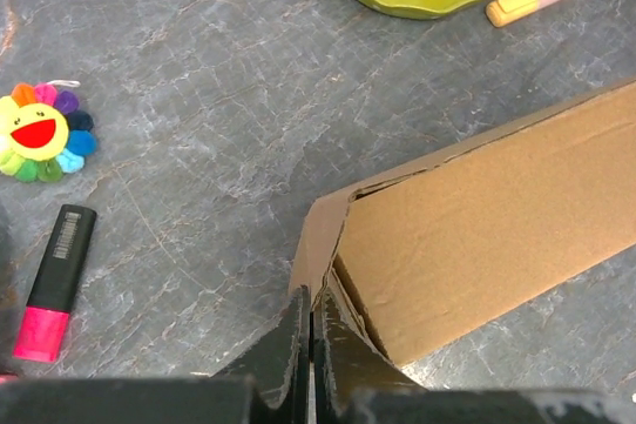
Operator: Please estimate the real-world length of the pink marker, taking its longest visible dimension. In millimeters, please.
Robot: Physically, the pink marker is about 105 mm in length.
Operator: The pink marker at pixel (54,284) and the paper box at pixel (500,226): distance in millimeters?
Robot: The 3D distance between the pink marker and the paper box comes to 278 mm.
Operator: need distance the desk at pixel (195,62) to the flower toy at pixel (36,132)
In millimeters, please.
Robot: As the crow flies, the desk to the flower toy is 127 mm.
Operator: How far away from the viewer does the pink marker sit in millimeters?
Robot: The photo places the pink marker at a depth of 302 mm.
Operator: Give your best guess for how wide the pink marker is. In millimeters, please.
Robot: Edge to edge, the pink marker spans 26 mm.
